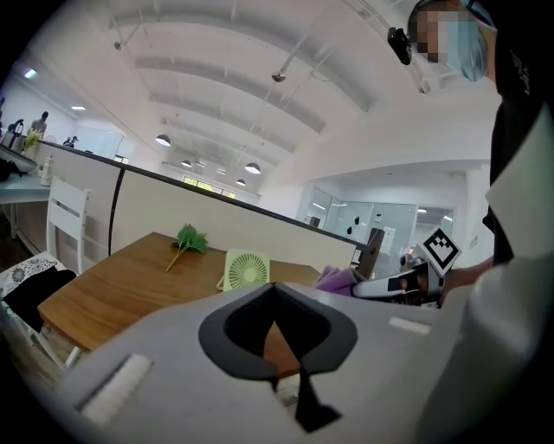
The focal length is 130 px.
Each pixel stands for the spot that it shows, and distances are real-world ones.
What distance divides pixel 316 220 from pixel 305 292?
9.291 ft

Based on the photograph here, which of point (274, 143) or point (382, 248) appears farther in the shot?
point (274, 143)

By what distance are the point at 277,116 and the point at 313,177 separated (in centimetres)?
197.3

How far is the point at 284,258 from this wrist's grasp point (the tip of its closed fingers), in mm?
736

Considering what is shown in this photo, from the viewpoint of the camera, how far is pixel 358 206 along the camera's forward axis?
378.5 cm

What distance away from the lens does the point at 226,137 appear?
4.24m

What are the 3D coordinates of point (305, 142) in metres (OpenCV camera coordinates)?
(1.010, -2.480, 3.780)

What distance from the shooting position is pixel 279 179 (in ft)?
16.43

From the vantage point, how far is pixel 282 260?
2.664 feet

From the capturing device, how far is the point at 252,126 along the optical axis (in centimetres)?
352.9

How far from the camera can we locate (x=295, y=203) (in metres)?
3.76

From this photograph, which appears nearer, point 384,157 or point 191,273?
point 191,273

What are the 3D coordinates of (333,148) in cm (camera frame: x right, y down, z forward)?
(137.2, -165.2, 266.3)

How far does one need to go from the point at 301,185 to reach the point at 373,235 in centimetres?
258.6

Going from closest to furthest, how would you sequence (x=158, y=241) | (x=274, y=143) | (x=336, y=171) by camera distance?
(x=158, y=241) → (x=336, y=171) → (x=274, y=143)

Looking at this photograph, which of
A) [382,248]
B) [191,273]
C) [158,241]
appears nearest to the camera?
[191,273]

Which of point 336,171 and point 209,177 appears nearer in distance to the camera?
point 336,171

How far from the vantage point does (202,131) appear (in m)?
3.94

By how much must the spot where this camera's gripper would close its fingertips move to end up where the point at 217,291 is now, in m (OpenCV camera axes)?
(-0.172, 0.154, 0.222)

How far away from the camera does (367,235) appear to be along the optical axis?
3.28 meters

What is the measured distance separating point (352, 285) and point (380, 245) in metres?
1.83

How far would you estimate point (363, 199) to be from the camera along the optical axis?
3510 mm

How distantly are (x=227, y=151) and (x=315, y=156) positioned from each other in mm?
3799

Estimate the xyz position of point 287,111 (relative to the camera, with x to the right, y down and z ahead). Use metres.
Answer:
(0.335, -2.731, 2.728)

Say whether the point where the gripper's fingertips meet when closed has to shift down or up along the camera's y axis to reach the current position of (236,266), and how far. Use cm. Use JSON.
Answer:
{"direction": "down", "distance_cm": 6.6}

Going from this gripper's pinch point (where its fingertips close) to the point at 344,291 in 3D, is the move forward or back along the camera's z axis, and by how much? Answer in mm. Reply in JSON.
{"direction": "forward", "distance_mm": 67}

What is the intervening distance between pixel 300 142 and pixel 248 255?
4.49m
